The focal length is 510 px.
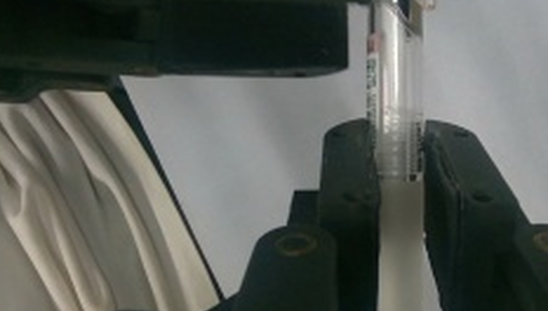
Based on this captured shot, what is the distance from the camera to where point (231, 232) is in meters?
0.234

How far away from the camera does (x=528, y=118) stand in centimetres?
17.6

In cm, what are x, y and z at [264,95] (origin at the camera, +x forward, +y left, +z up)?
(22.1, 0.3, 2.6)

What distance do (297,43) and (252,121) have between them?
127mm

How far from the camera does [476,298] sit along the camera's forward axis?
73mm

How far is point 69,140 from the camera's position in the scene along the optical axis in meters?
0.276

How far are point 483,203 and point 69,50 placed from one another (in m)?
0.100

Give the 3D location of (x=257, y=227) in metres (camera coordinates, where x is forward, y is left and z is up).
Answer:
(0.227, 0.006, -0.031)

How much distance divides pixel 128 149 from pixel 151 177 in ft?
0.067

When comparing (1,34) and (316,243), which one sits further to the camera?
(1,34)

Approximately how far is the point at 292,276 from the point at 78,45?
8.8cm

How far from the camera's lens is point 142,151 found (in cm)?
26.2

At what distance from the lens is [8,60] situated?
0.411ft

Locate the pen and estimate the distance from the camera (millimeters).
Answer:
(396,53), 83 millimeters

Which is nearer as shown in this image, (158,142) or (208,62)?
(208,62)

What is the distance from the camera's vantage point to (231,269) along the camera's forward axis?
0.234 metres

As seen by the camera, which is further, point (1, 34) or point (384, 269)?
point (1, 34)

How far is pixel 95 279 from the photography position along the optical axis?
26.0 cm
